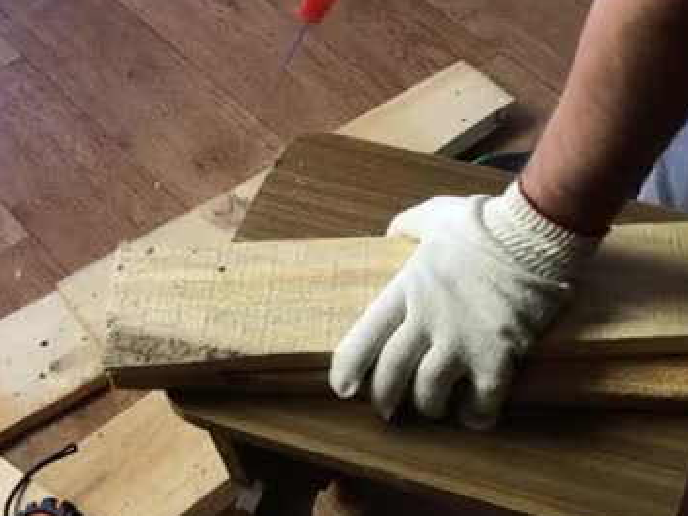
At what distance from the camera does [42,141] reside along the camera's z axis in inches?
52.9

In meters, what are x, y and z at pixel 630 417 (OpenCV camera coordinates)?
(0.18, 0.10, 0.65)

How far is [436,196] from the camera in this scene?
77 cm

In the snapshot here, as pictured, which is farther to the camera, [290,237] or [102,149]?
[102,149]

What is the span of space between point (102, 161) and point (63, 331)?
0.91ft

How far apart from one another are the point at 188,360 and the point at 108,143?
2.47ft

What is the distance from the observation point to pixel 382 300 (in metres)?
0.64

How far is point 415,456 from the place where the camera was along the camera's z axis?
0.64 metres

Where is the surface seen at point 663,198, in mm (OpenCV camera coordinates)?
(342, -64, 1113)

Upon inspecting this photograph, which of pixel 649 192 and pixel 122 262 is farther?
pixel 649 192

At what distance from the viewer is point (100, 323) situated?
3.67 ft

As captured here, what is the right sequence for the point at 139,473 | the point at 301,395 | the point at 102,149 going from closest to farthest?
the point at 301,395
the point at 139,473
the point at 102,149

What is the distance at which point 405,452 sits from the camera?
64cm

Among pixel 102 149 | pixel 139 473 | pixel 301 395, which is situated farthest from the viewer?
pixel 102 149

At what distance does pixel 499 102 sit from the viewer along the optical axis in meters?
1.33

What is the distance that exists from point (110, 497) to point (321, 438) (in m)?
0.43

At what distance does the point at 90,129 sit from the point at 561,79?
627 mm

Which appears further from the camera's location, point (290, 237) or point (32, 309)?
point (32, 309)

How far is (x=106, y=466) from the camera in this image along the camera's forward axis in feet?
3.39

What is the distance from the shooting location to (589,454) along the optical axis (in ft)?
2.07

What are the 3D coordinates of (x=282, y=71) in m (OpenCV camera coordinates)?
(-0.08, -0.25, 1.41)

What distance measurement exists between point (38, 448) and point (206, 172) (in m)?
0.40

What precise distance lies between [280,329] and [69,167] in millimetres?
740
